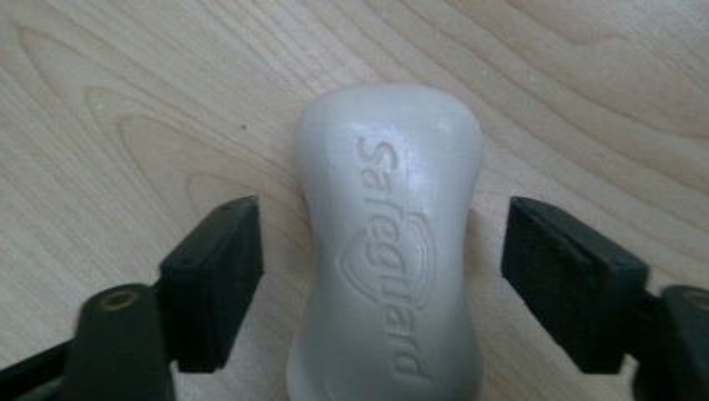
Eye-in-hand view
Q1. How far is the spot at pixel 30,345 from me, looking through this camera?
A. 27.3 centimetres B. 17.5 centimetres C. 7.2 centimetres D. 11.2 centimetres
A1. D

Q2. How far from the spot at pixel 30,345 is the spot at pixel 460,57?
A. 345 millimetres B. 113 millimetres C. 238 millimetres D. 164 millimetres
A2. D

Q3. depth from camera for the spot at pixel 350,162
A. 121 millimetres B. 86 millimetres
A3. B

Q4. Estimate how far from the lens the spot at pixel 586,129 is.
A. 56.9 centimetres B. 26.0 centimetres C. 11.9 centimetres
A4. C

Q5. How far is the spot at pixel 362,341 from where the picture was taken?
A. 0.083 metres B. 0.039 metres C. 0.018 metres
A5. A

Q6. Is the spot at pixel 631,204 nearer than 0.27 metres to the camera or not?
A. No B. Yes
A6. B

